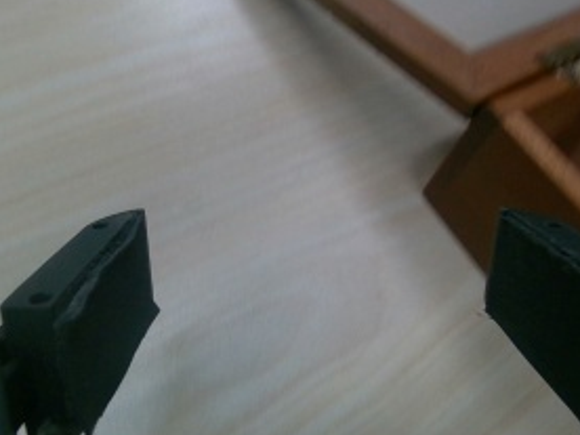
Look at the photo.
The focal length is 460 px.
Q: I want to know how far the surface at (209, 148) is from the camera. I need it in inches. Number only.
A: 6.9
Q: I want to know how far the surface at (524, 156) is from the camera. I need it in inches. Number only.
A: 5.2
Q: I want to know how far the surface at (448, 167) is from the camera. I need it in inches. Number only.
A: 6.3
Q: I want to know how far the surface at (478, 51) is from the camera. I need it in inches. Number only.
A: 5.7
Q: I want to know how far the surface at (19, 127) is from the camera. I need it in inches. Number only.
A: 6.7
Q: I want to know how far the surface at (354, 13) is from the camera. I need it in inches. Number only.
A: 6.2
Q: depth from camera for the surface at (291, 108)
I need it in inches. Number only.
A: 7.5
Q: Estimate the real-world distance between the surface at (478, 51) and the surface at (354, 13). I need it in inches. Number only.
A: 1.7
